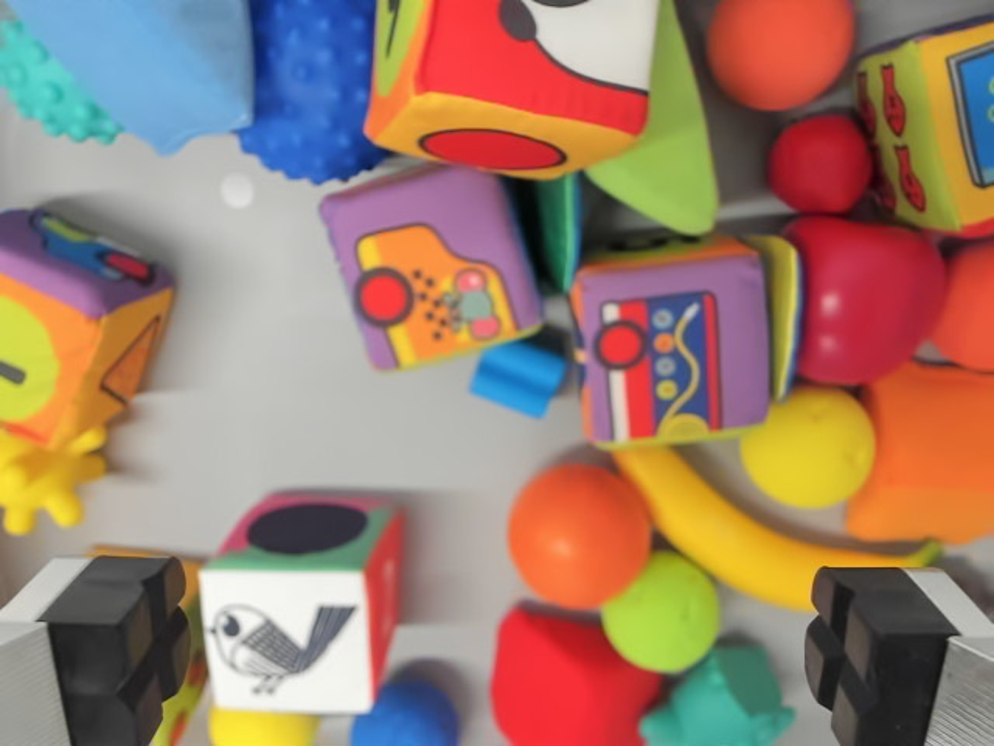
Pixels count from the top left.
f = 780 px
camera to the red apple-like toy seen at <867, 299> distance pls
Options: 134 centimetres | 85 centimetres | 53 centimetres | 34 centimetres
34 centimetres
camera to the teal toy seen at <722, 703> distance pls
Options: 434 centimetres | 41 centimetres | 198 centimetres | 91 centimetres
41 centimetres
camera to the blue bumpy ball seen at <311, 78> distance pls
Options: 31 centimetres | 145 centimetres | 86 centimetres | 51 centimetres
31 centimetres
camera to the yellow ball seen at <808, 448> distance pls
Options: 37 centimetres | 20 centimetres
37 centimetres
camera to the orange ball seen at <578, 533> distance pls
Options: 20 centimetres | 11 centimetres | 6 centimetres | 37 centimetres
37 centimetres
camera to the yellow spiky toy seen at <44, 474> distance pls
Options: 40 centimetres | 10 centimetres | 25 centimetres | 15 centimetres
40 centimetres
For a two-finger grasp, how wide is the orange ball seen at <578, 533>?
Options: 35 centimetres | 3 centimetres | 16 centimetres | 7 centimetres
7 centimetres
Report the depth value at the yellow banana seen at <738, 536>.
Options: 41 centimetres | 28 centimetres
41 centimetres
